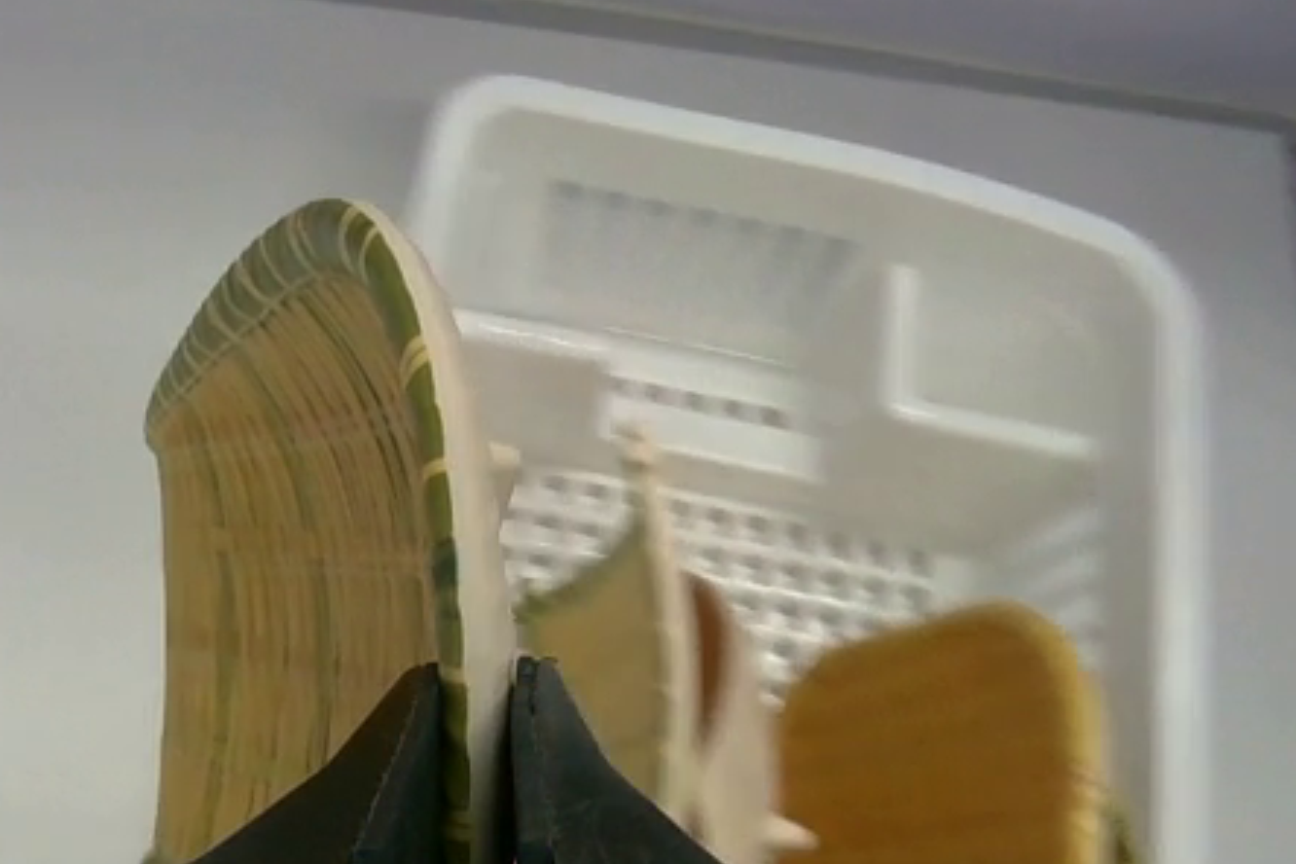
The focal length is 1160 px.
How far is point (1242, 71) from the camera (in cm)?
65.4
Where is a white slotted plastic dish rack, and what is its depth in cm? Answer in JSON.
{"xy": [915, 378], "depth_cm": 49.7}
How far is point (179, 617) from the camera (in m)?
0.27
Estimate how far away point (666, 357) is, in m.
0.57
